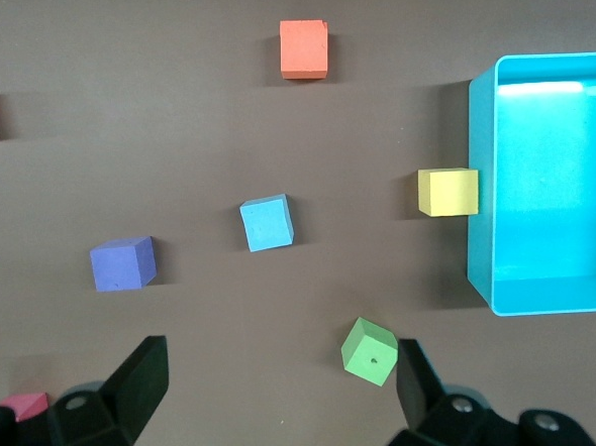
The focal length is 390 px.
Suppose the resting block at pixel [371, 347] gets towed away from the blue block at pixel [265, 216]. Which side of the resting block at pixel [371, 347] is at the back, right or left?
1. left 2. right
1.
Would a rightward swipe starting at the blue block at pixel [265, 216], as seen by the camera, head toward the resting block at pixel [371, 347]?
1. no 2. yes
2.
